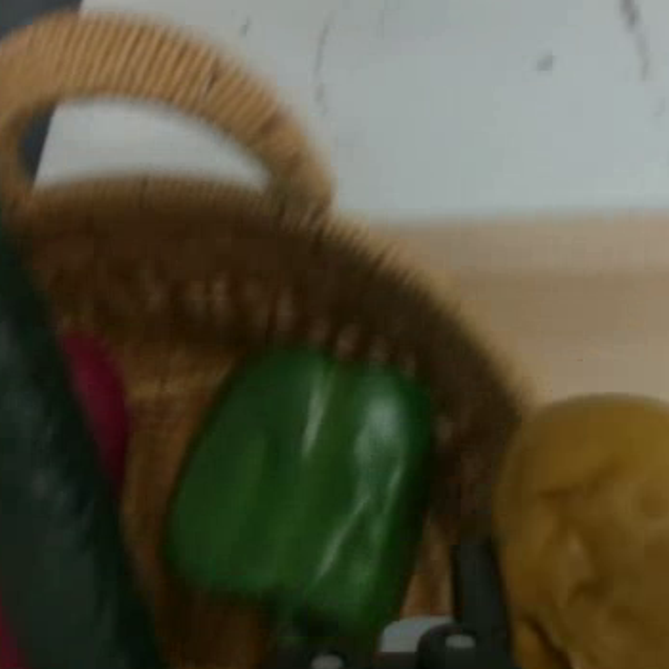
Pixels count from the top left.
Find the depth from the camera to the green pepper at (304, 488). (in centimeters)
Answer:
roughly 30.5 centimeters
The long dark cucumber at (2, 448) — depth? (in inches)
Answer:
roughly 11.5 inches
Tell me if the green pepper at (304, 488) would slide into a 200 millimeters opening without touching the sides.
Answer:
yes
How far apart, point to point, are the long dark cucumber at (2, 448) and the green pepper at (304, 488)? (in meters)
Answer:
roughly 0.076 meters
